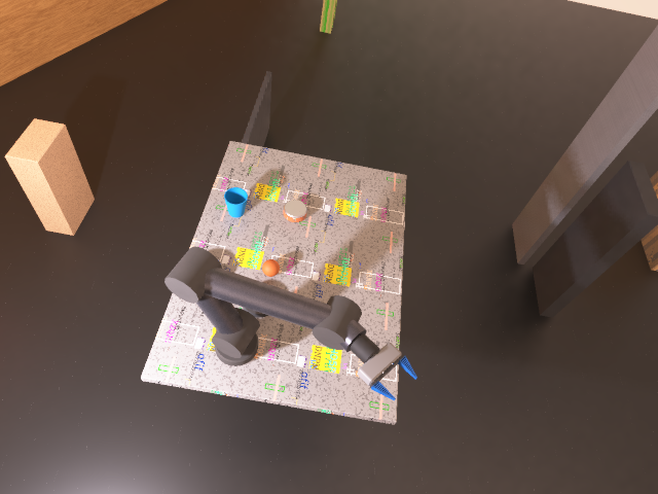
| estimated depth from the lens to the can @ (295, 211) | 1.69 m |
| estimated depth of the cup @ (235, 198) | 1.68 m |
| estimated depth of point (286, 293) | 1.18 m |
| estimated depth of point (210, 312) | 1.21 m |
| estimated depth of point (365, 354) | 1.15 m |
